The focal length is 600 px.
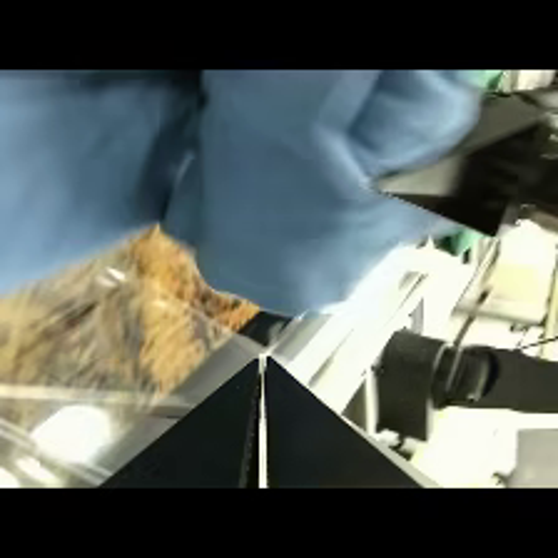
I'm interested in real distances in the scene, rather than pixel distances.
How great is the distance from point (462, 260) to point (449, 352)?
0.44 m

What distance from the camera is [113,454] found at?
41.4 centimetres

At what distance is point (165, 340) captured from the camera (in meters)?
0.44

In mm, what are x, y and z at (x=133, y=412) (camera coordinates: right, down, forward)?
(-90, 88, 423)

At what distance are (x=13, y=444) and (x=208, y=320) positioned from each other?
0.18 metres

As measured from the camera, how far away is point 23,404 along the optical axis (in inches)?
13.36

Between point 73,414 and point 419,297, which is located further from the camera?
point 419,297

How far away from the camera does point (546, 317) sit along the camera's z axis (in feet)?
9.48

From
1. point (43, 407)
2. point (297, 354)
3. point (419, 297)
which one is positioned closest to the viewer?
point (43, 407)

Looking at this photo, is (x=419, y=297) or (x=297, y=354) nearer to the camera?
(x=297, y=354)

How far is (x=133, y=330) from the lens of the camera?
405mm

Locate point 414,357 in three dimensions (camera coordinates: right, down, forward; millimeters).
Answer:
(194, 86, 750)

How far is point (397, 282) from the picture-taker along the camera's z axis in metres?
0.86

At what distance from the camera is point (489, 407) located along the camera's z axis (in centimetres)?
72.3

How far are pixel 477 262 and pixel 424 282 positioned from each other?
15.59 inches

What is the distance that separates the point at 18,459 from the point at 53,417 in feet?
0.10

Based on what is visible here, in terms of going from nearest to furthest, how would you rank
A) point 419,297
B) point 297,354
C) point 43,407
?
1. point 43,407
2. point 297,354
3. point 419,297

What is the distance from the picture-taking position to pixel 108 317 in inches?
15.02

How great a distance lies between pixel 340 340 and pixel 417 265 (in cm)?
26.2

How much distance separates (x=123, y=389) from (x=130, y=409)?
20mm

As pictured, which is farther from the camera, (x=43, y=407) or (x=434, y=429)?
(x=434, y=429)

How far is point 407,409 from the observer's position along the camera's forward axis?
0.77 m

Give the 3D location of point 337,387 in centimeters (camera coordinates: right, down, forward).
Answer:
(9.0, 11.5, 69.9)
